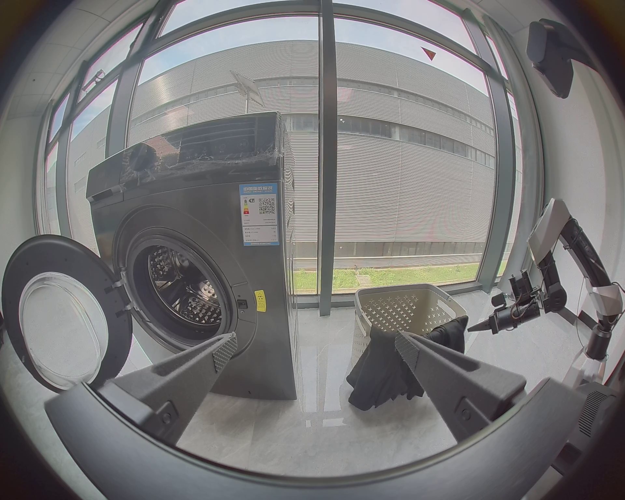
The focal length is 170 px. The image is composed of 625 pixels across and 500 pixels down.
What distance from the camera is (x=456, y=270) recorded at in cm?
114.3

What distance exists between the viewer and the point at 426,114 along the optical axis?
736 millimetres

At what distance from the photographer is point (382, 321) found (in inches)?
27.10

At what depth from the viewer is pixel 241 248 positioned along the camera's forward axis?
30.6cm

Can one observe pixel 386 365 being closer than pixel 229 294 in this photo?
No

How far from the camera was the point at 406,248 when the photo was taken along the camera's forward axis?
3.436 ft

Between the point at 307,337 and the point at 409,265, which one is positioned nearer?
the point at 307,337

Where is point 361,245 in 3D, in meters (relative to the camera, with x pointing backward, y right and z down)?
(-1.024, 0.309, -0.031)

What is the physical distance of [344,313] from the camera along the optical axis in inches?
40.03

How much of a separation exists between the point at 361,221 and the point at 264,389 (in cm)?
93.5

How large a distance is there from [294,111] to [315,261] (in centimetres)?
85.5

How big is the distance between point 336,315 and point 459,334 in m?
0.704

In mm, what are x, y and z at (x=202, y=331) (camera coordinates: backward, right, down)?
(-434, -335, 249)

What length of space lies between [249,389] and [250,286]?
0.433 m

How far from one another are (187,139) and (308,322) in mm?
971

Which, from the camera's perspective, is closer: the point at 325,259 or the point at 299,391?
the point at 299,391

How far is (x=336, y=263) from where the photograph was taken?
105.7 centimetres

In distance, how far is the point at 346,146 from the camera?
2.704 feet

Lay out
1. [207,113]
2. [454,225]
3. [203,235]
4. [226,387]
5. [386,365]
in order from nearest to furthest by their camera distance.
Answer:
[203,235]
[386,365]
[226,387]
[207,113]
[454,225]

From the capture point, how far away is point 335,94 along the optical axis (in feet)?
2.044

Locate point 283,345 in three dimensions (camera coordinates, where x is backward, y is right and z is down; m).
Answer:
(-0.391, -0.071, 0.241)

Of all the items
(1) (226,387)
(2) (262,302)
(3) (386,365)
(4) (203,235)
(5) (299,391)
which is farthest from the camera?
(5) (299,391)

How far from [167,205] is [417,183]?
3.873 ft
